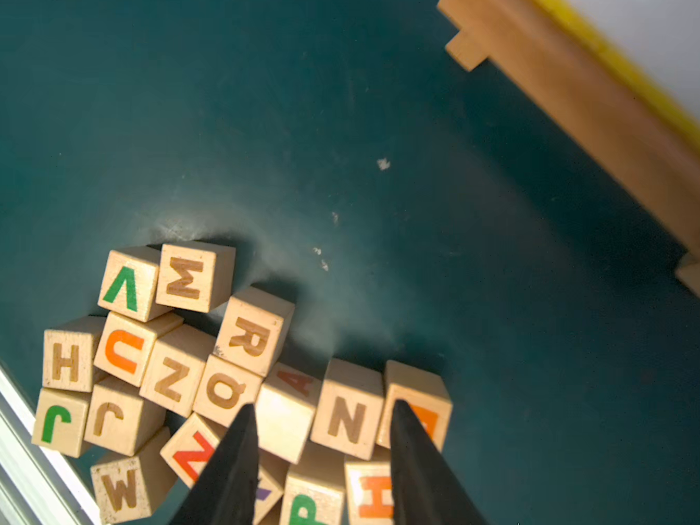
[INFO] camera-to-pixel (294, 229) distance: 0.201m
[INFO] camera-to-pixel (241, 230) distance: 0.201m
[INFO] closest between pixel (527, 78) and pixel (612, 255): pixel (527, 78)
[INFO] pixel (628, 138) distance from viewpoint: 0.149m
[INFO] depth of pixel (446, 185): 0.197m
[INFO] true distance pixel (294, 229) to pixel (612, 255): 0.168m
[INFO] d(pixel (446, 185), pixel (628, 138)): 0.076m
